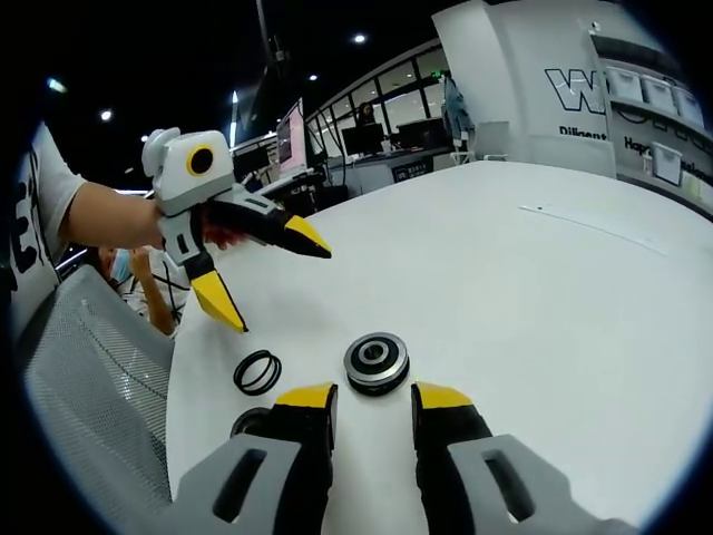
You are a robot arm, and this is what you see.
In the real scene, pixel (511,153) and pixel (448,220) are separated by 211 cm, point to point.
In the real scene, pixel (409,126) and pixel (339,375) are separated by 345 cm, point to point.
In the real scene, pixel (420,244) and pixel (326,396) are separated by 25 cm, point to point.
